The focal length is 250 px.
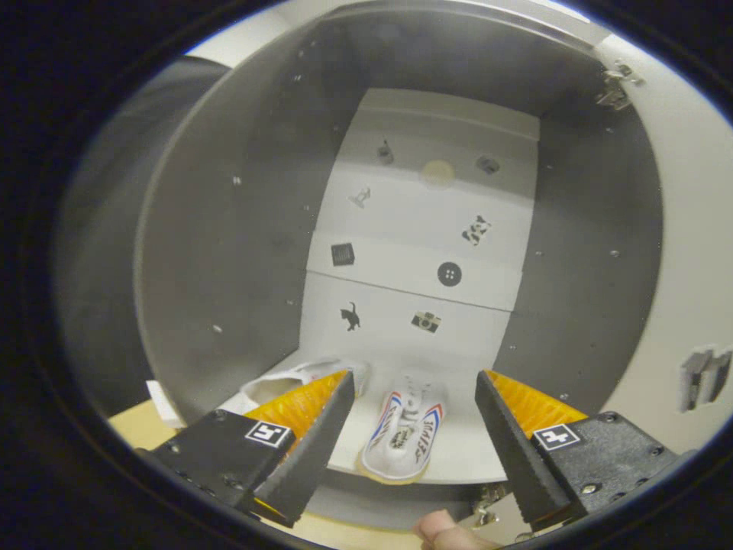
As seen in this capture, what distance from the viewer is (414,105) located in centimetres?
36.4

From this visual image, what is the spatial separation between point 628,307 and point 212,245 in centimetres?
34.4

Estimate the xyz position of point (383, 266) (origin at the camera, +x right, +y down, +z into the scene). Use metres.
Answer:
(0.026, -0.016, 0.386)

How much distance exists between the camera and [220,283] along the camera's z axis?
217 millimetres

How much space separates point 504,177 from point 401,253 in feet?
0.75

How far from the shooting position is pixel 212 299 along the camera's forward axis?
0.21 metres

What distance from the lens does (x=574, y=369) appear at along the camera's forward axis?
14.9 centimetres

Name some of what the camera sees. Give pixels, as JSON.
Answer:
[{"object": "door", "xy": [712, 252]}]

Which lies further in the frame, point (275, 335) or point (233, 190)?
point (275, 335)

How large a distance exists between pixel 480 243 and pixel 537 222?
101mm

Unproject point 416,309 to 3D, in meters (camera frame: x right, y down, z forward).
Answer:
(0.076, 0.062, 0.378)

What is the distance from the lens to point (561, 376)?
164mm

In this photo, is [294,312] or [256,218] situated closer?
[256,218]

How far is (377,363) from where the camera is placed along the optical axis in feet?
1.29

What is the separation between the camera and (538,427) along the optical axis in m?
0.07

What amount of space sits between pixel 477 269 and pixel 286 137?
340 mm

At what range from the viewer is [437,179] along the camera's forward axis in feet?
1.20

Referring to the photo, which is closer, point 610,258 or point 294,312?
point 610,258
